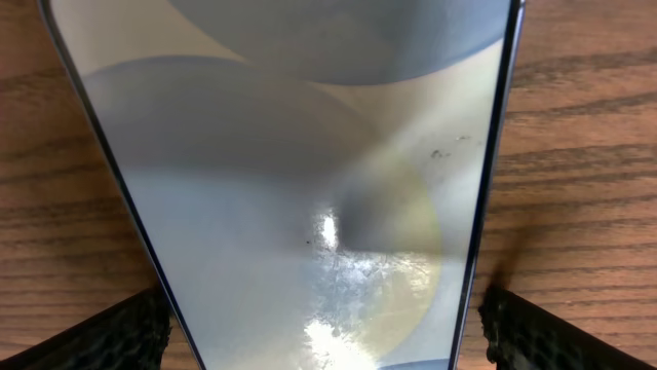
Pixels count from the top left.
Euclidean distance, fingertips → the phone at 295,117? The fingertips are 5.8 cm from the phone at 295,117.
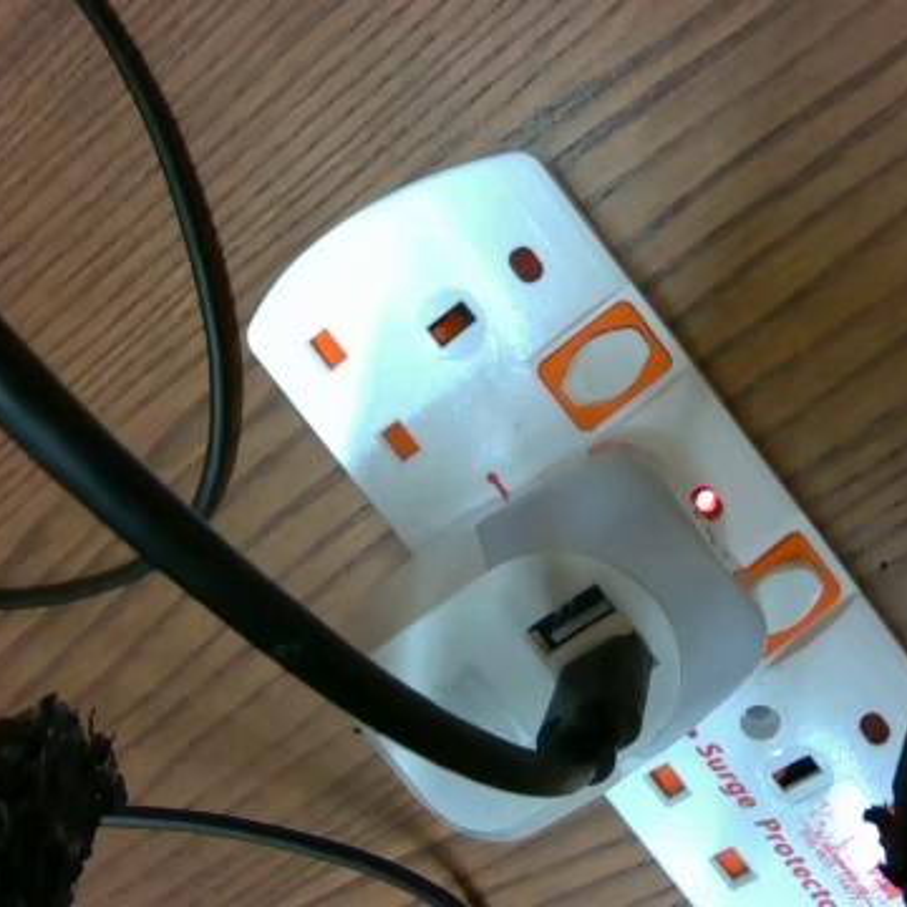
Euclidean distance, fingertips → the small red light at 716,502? The fingertips are 7.4 cm from the small red light at 716,502.
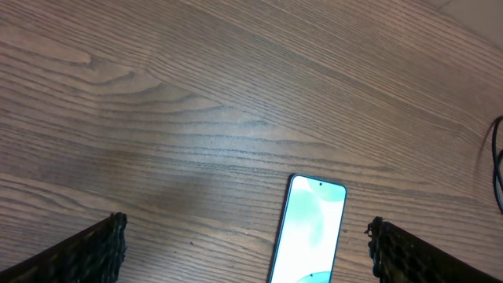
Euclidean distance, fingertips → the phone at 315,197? The fingertips are 21.3 cm from the phone at 315,197.
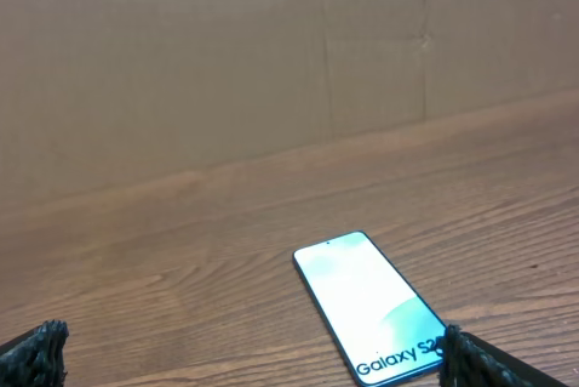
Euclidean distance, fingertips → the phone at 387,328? The fingertips are 21.8 cm from the phone at 387,328.
